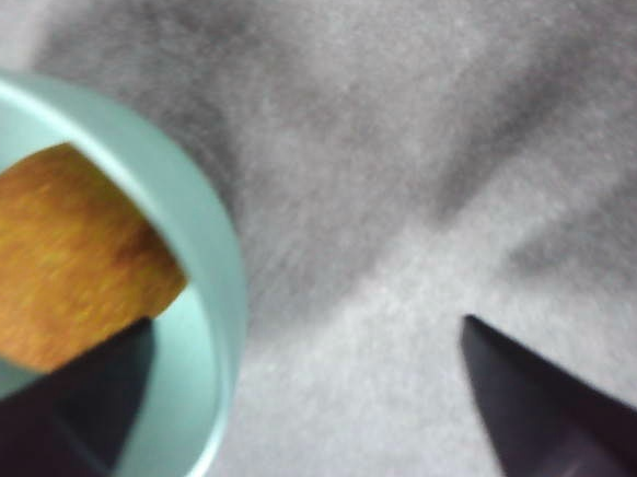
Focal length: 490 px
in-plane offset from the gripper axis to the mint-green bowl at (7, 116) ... 86mm left, then 47mm up.
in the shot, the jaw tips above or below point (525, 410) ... Above.
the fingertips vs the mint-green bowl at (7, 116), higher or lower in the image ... Lower.
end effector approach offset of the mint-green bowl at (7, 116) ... 38mm.
